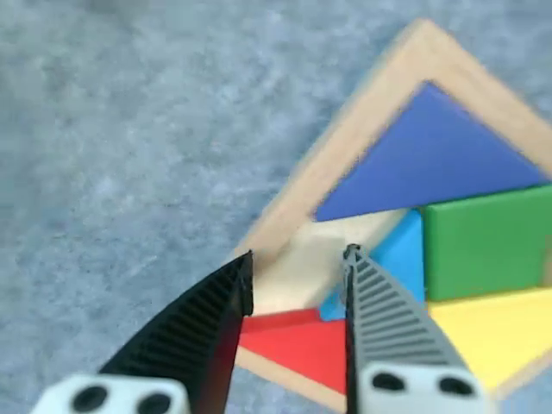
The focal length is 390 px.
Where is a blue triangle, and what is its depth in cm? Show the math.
Pixel: (435, 155)
Edges: (414, 96), (432, 202)
Span in pixels = √((432 - 414)² + (202 - 96)²) = 108 px
Physical span ≈ 3.0 cm
Depth = focal length × physical span / span in pixels = 390 × 3.0 / 108 = 10.8 cm
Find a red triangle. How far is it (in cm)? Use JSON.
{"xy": [307, 345], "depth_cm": 13.5}
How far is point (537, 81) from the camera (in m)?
0.105
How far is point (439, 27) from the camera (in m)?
0.099
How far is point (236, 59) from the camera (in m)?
0.103
